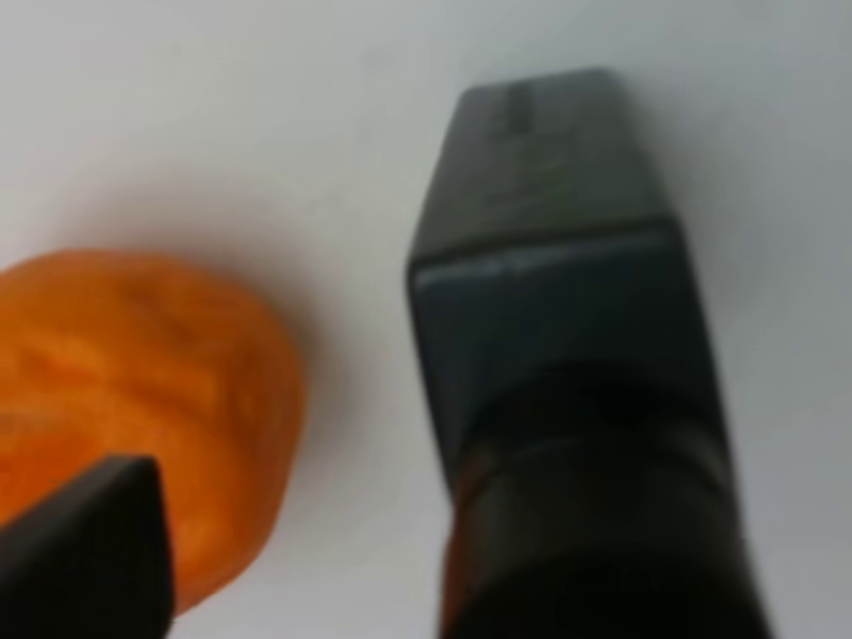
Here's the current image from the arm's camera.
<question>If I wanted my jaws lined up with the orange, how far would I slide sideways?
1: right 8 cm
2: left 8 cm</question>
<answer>2: left 8 cm</answer>
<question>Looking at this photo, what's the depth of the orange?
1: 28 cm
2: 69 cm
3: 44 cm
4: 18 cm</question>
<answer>4: 18 cm</answer>
